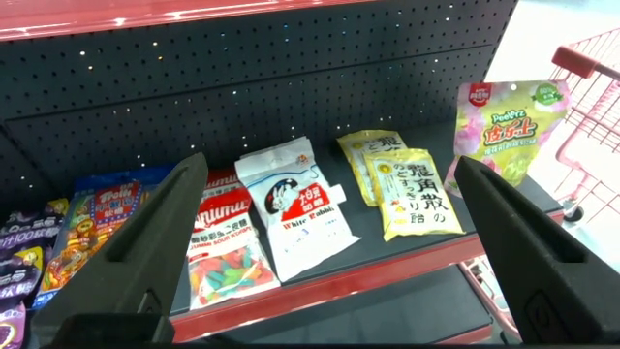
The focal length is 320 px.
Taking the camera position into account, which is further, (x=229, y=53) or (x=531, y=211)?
(x=229, y=53)

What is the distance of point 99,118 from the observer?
504mm

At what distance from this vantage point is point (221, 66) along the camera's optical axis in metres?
0.505

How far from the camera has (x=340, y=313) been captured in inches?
32.41

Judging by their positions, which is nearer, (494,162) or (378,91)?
(494,162)

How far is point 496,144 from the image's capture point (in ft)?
1.666

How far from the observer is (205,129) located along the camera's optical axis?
1.874ft

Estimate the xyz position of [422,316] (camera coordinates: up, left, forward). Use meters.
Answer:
(-0.351, -0.295, 0.819)

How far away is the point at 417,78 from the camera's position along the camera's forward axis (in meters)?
0.626

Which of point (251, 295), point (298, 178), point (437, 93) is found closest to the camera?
point (251, 295)

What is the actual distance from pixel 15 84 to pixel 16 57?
43 millimetres

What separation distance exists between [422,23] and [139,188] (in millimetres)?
573

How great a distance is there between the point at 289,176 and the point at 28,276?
41.1cm

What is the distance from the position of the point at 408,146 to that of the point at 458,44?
0.703 feet

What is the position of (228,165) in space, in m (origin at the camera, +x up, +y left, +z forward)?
(0.031, 0.162, 0.633)

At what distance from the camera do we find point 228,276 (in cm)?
45.6

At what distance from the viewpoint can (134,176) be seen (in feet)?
1.856

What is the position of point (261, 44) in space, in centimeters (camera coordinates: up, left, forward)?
(21.7, 7.6, 49.9)

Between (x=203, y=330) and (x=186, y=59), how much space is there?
0.402 meters

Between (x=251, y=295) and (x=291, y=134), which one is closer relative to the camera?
(x=251, y=295)

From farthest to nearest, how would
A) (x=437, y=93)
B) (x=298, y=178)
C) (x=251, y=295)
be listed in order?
1. (x=437, y=93)
2. (x=298, y=178)
3. (x=251, y=295)

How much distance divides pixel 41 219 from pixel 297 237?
440 mm

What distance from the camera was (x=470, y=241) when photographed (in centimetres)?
51.9
